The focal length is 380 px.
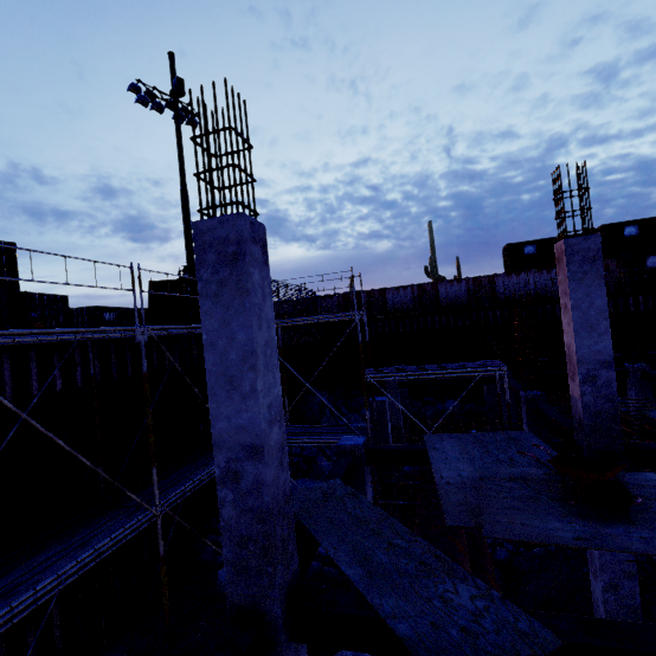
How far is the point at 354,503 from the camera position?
6.11 meters

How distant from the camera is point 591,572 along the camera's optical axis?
8.08 meters

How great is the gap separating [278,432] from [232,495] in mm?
796

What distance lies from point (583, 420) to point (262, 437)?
6.79 metres

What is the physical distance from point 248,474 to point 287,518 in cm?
79

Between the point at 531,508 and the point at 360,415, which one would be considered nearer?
the point at 531,508

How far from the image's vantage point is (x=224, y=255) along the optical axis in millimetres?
3948

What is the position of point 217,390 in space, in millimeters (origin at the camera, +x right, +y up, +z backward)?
(-1197, -666, -4004)

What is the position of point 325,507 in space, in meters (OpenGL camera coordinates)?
(-0.07, -2.86, -6.07)

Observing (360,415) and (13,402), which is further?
(360,415)

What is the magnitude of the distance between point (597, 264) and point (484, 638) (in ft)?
22.4

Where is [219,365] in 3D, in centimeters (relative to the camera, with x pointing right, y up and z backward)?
(-117, -40, -399)

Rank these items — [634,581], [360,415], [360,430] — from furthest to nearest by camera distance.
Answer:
[360,415]
[360,430]
[634,581]

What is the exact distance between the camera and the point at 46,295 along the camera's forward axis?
17.9 m

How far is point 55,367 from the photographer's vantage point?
25.5ft

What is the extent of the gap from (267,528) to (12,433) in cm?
600

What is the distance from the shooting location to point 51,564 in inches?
247

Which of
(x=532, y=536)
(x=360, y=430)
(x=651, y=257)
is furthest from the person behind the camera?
(x=651, y=257)

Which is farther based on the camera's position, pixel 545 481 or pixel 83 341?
pixel 83 341

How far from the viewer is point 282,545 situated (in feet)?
13.4

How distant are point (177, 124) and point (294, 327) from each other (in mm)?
11708

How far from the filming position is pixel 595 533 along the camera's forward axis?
4727mm

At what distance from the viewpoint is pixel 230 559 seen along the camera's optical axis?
4007 millimetres
